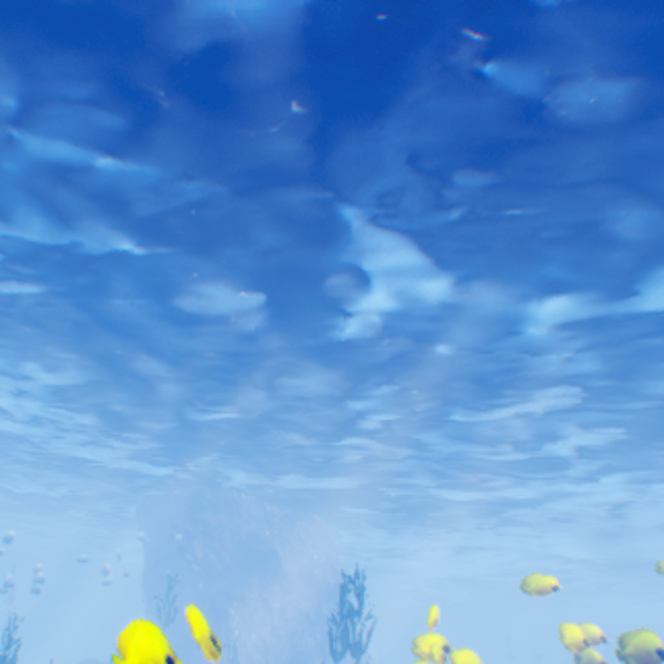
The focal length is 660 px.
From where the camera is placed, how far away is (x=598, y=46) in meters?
9.09

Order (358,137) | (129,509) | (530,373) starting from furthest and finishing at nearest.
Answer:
(129,509) > (530,373) > (358,137)

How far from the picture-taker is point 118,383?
20127 millimetres

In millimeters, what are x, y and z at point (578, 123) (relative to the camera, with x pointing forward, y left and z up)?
(10145, -3301, 2707)

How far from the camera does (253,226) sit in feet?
41.4

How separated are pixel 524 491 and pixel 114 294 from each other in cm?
1958

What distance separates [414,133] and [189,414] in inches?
568

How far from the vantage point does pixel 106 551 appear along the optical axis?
61.1 m

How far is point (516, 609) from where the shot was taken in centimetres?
7623

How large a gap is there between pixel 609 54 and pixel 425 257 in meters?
4.72

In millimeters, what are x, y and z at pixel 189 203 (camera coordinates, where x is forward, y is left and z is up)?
(12135, 2571, 2149)

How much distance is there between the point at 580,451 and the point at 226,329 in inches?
520

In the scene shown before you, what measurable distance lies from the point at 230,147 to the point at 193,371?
9194 millimetres

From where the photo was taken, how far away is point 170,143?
427 inches

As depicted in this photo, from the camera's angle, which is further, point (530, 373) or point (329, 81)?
point (530, 373)

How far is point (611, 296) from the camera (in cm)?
1401

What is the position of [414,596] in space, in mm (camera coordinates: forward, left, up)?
(74066, -9633, -31107)

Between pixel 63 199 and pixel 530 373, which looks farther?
pixel 530 373

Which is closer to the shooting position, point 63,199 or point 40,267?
point 63,199

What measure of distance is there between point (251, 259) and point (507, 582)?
4976 centimetres

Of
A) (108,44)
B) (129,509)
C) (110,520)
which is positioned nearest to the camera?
(108,44)

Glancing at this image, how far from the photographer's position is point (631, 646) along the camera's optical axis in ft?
29.9

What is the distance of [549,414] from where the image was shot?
65.1 feet
